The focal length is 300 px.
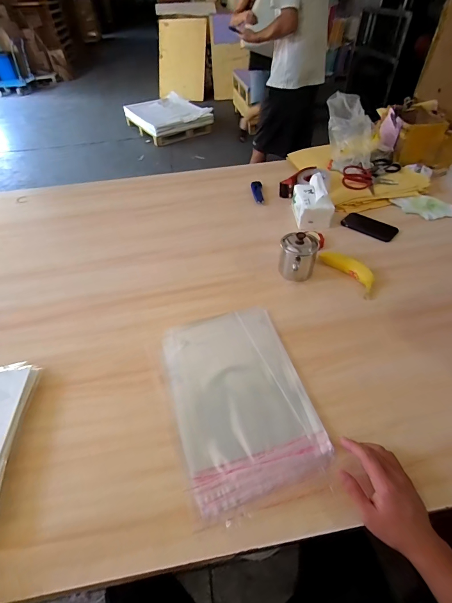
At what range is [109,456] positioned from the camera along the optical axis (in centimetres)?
51.9

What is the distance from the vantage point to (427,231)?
922mm

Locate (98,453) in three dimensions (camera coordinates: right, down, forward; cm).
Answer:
(-21.8, 26.0, 52.1)

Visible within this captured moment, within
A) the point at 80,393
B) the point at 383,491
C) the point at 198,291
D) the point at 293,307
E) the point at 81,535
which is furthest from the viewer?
the point at 198,291

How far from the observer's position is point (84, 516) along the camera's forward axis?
0.457 metres

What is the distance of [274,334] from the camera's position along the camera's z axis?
650mm

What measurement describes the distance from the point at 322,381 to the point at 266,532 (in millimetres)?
260

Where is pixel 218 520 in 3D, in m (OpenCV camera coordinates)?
(-0.010, 0.311, 0.432)

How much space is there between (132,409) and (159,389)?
0.059 m

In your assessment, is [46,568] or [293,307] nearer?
[46,568]

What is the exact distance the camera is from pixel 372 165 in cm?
107.9

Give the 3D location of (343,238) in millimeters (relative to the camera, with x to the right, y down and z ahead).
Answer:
(345, -184, 894)

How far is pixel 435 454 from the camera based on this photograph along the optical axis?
0.530 metres

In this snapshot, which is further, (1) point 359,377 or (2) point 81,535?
(1) point 359,377

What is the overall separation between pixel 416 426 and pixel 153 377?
49.4cm

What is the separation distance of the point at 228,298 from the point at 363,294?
32.4 cm

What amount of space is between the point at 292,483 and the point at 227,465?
0.334ft

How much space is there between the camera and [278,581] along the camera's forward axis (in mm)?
984

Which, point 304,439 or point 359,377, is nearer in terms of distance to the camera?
point 304,439

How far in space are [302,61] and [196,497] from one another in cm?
210.8

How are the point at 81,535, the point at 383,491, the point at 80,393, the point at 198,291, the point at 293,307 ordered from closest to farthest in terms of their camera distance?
1. the point at 383,491
2. the point at 81,535
3. the point at 80,393
4. the point at 293,307
5. the point at 198,291

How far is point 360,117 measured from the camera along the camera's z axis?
3.504 ft

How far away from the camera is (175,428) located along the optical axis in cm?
52.4
